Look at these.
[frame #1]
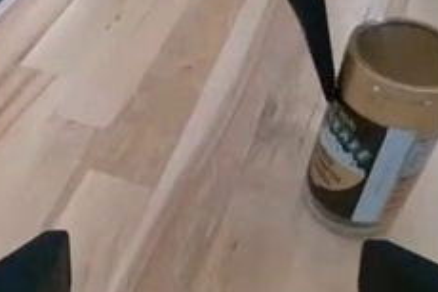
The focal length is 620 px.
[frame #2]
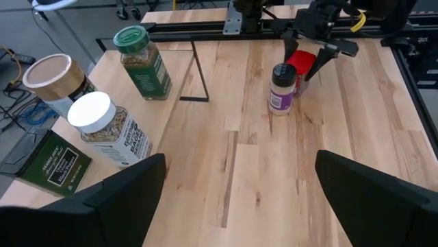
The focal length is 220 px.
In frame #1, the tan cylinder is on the right.
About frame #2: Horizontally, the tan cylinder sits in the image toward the left.
